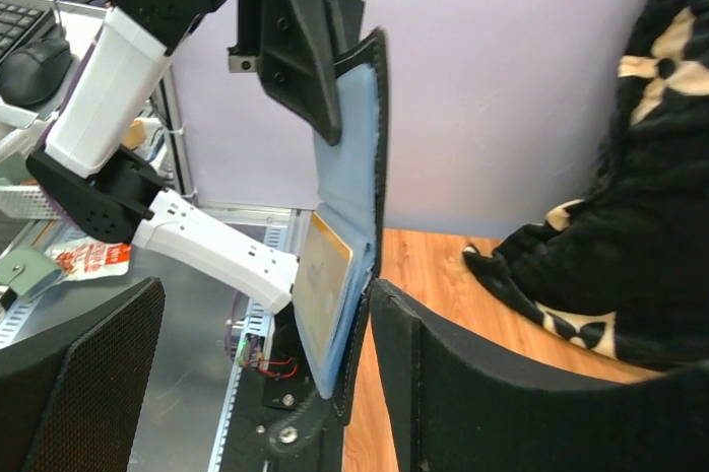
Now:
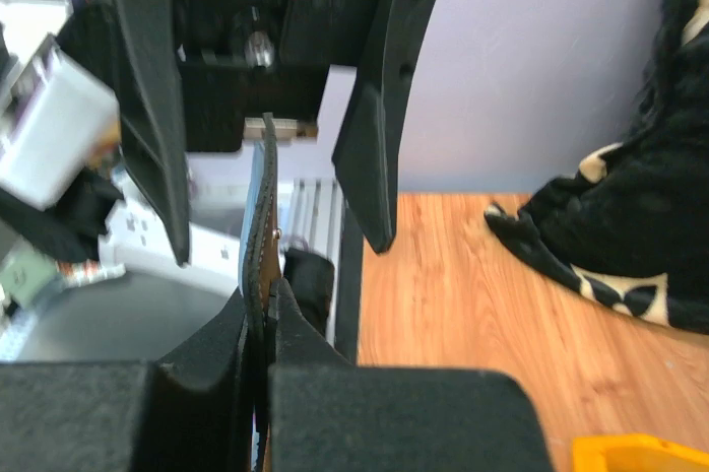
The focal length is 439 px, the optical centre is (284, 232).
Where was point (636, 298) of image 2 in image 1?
[589, 333]
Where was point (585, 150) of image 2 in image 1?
[551, 204]
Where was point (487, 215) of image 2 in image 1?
[464, 253]
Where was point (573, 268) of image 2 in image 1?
[537, 304]
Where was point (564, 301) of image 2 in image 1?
[529, 333]
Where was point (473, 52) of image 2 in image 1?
[465, 111]
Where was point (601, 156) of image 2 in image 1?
[566, 209]
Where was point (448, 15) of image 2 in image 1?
[448, 77]
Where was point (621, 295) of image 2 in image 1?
[577, 330]
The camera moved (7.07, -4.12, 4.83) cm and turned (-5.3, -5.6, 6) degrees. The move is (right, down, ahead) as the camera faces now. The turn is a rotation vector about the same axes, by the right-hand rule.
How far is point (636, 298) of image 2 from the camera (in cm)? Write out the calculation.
In image 1: (589, 333)
Lens distortion: small
With the camera's turn undone = (589, 333) rotated by (5.3, 5.6, -6) degrees = (660, 261)
Parallax in y = 261 - 298 = -37 px
Pixels from centre = 261 - 232 = 29 px
Depth = (focal length * move down - pixels from centre * move ahead) / parallax = (439 * (-4.12) - 29 * 4.83) / (-37) = (-1808.68 - 140.07) / (-37) = -1948.75 / (-37) = 52.7 cm
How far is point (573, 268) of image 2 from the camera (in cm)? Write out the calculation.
In image 1: (537, 304)
Lens distortion: small
With the camera's turn undone = (537, 304) rotated by (5.3, 5.6, -6) degrees = (600, 236)
Parallax in y = 236 - 268 = -32 px
Pixels from centre = 236 - 232 = 4 px
Depth = (focal length * move down - pixels from centre * move ahead) / parallax = (439 * (-4.12) - 4 * 4.83) / (-32) = (-1808.68 - 19.32) / (-32) = -1828 / (-32) = 57.1 cm
